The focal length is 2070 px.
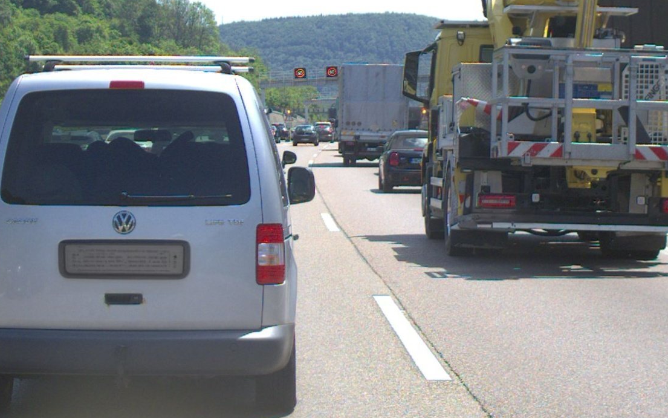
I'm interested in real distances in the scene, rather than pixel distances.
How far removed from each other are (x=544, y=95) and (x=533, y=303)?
565 cm

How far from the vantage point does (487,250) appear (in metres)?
23.1

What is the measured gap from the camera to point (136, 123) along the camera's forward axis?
12.0m

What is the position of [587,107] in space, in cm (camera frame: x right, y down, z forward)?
(263, -104, 2159)

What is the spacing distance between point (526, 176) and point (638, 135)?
6.68 feet

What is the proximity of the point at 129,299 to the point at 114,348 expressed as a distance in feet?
0.83

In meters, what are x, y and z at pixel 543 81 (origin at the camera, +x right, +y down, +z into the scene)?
(2.35, -1.42, 23.23)

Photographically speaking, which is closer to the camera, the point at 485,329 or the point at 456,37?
the point at 485,329

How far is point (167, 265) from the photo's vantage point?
9.91 m

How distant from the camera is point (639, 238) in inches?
931

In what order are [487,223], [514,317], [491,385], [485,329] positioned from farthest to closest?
[487,223], [514,317], [485,329], [491,385]

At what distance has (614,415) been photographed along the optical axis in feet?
36.2

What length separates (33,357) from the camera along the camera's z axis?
32.4 feet

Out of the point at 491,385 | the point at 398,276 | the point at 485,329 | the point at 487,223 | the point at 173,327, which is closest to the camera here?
the point at 173,327

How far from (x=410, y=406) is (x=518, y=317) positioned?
5312 mm

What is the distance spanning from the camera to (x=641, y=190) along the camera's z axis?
22602 millimetres

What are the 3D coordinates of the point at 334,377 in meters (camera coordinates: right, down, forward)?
(0.00, 1.02, 12.62)

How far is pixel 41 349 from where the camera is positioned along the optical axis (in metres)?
9.81

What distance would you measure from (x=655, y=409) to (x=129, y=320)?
10.1ft

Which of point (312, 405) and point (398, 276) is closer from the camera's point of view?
point (312, 405)

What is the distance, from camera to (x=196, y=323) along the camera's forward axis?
9.90 m

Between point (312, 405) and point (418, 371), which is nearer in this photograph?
point (312, 405)

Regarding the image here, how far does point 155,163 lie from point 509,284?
9909mm
